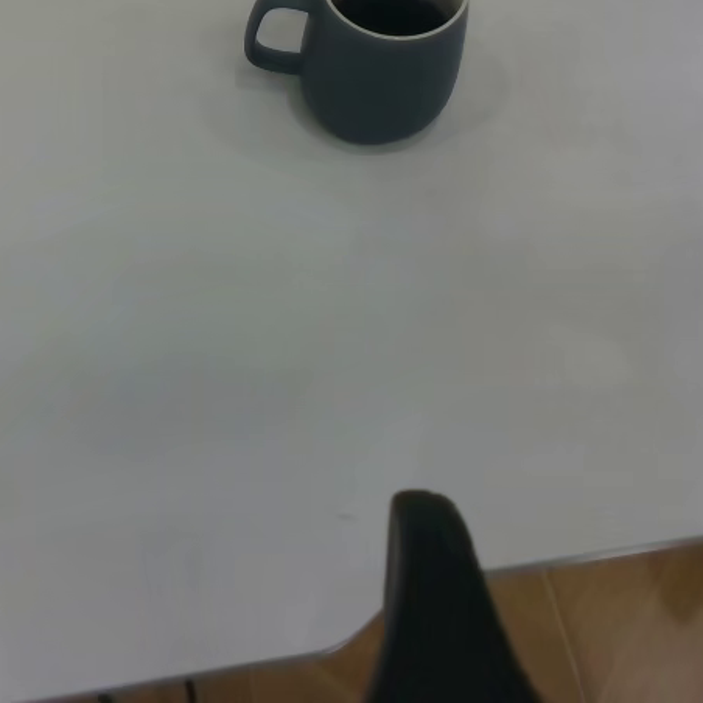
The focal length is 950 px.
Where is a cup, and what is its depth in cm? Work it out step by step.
Position in the image: (384, 73)
Opposite edges: (244, 51), (462, 51)
Apparent size = 462 - 244 = 218 px
Physical size ≈ 13.0 cm
Distance = focal length · physical size / apparent size = 950 · 13.0 / 218 = 56.7 cm
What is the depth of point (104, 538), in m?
0.47
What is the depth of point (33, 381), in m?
0.51
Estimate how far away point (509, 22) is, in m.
0.63
